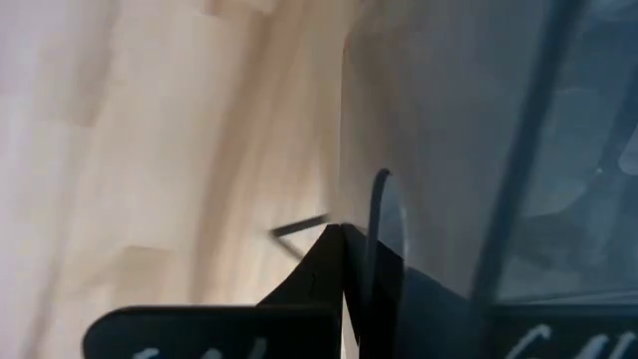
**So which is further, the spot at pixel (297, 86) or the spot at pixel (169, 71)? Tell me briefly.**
The spot at pixel (297, 86), by depth.

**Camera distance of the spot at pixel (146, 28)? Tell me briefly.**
The depth is 29.3 cm.

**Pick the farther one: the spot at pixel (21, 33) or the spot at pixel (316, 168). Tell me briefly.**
I think the spot at pixel (316, 168).

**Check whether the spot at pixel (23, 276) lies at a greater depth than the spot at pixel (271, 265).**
No

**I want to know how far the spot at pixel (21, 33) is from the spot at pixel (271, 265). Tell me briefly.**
~32.0 cm

